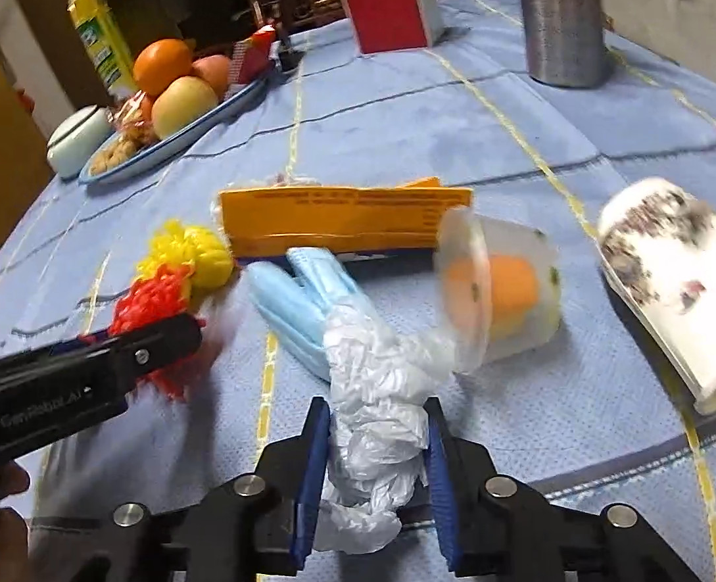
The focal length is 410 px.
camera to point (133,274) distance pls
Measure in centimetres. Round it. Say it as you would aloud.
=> twenty-six centimetres
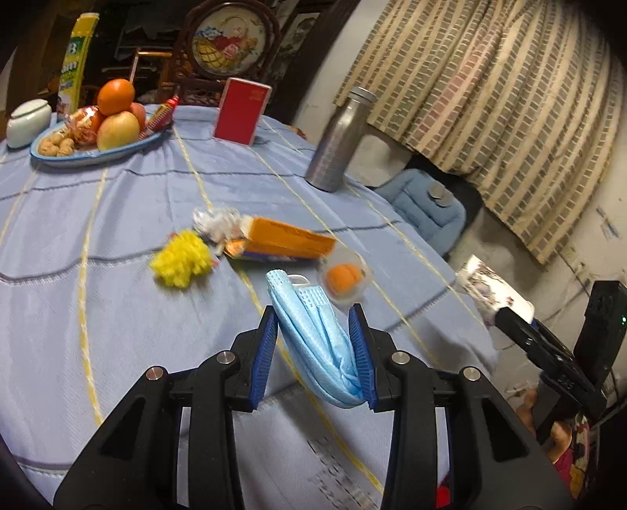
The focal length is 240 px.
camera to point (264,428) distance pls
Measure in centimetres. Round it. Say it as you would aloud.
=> thirteen centimetres
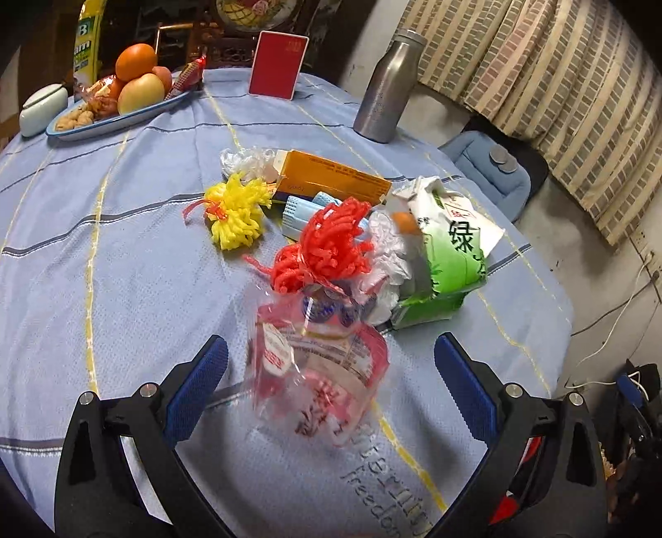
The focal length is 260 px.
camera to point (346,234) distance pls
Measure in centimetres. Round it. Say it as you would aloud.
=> thirteen centimetres
